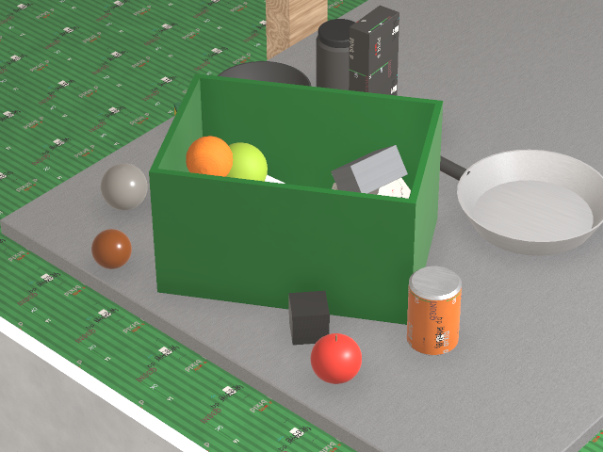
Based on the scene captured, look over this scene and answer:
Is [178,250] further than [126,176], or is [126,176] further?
[126,176]

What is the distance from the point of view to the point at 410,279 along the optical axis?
255.1 cm

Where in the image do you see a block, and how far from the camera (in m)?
(370,171), 2.651 m

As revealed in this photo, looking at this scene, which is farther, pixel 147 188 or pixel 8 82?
pixel 8 82

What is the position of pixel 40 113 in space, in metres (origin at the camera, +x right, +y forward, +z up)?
(-0.633, 4.431, 0.274)

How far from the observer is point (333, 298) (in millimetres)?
2637

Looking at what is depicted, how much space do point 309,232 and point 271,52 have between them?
1658mm

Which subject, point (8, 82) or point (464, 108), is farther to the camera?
point (8, 82)

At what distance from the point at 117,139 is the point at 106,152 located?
54mm

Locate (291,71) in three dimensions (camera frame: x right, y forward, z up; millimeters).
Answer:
(-17, 3097, 263)

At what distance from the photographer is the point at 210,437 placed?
3.537 meters

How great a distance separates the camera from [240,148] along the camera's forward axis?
8.827 feet

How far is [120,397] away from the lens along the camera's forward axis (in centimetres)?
229.2

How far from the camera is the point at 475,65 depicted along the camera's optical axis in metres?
3.189

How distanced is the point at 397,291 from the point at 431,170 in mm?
193

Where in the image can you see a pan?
[530,200]

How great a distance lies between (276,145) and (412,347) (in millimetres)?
415

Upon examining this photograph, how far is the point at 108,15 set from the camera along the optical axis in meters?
4.794

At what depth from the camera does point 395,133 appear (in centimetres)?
274.6
